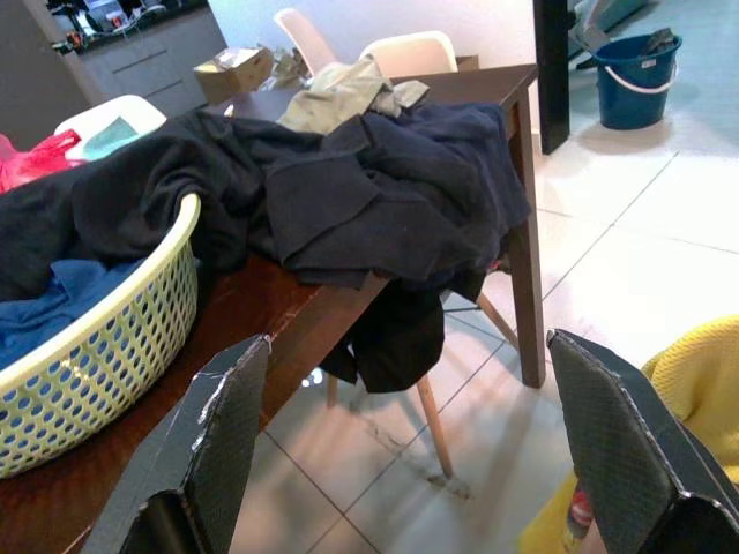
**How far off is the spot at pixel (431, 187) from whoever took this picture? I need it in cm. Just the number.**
46.3

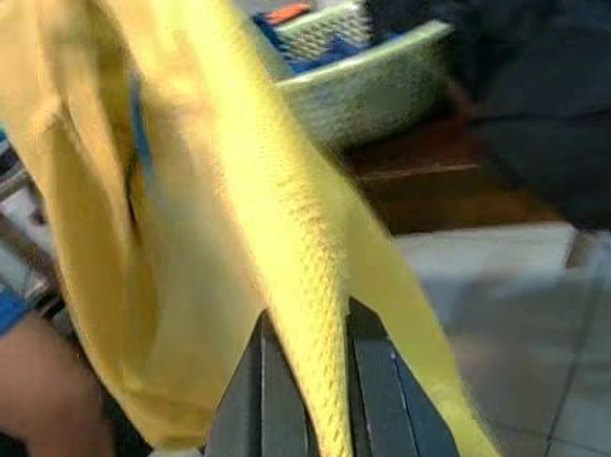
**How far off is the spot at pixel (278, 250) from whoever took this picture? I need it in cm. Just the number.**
8.0

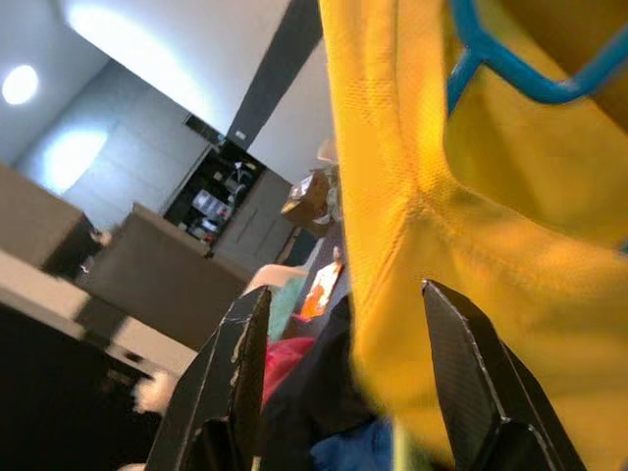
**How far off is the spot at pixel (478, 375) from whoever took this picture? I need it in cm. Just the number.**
7.4

